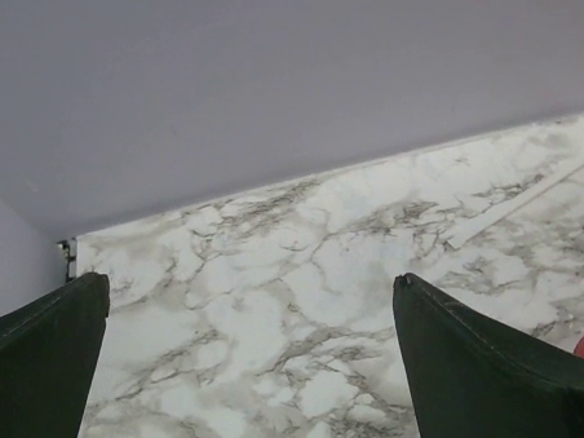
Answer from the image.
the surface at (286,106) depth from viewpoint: 53.0cm
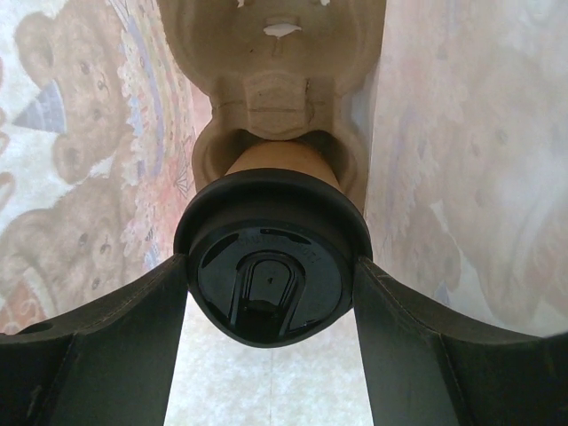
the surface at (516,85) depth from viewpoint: 16.2cm
